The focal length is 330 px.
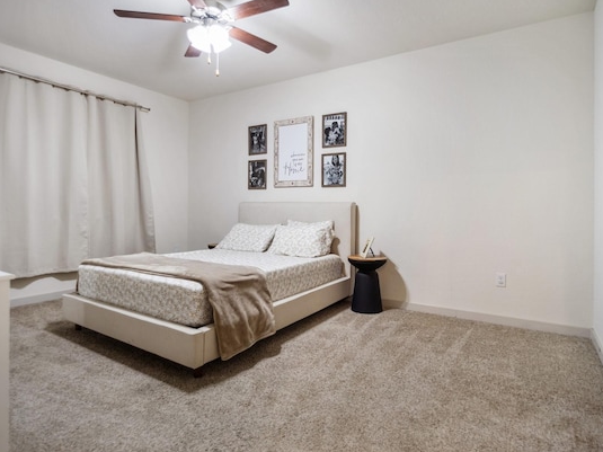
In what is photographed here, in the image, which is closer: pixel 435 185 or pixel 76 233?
pixel 435 185

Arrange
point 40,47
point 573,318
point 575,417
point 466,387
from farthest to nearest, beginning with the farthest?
point 40,47 > point 573,318 > point 466,387 > point 575,417

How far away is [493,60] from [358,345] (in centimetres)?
269

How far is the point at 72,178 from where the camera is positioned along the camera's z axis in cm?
373

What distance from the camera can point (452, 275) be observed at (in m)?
3.10

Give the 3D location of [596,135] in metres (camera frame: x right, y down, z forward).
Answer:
(2.20, -0.67, 2.42)

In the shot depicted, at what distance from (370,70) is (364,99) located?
301 millimetres

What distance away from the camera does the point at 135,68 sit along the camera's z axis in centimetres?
379

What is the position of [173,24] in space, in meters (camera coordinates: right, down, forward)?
(-1.07, -1.69, 2.85)

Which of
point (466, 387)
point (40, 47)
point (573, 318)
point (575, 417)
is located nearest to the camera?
point (575, 417)

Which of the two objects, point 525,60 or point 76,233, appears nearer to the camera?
point 525,60

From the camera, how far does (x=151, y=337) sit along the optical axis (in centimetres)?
212

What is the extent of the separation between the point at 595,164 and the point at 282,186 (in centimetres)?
299

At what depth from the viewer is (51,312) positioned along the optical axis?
3222 mm

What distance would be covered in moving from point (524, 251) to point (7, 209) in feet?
15.7

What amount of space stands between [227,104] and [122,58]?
4.54ft

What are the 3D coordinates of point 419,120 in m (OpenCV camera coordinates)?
(1.16, -1.03, 3.23)

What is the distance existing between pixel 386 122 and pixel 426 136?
0.45 m

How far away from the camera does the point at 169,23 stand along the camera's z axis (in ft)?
9.27

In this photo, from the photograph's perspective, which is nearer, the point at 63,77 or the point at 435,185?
the point at 435,185

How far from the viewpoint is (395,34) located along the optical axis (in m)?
2.95

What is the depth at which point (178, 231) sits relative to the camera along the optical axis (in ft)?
16.4

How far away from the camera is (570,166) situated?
2.60 meters
